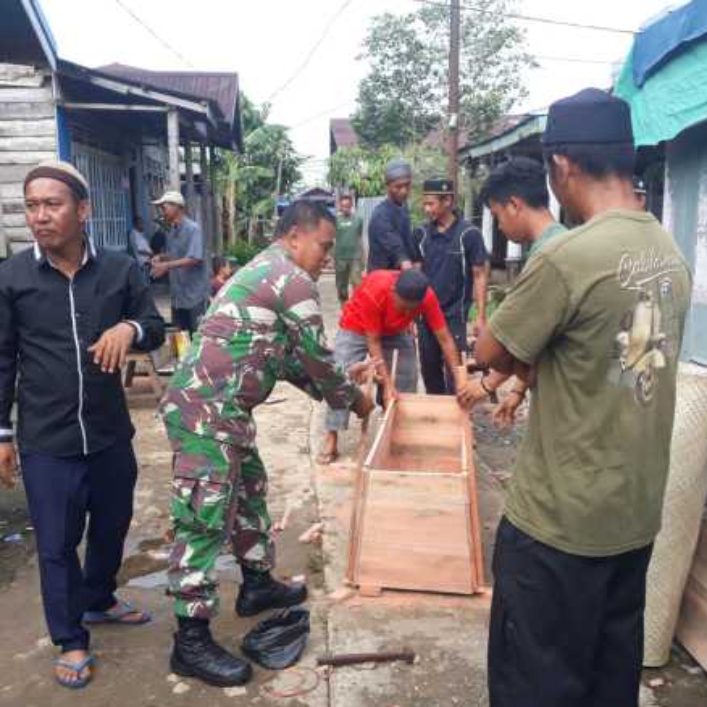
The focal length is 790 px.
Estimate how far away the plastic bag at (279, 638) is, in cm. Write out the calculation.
Endpoints: (242, 639), (308, 639)
True size ≈ 26.7 cm
Size in the image = 308 - 242 = 66 px
Distance = focal length · true size / size in the image = 790 · 26.7 / 66 = 319.6 cm
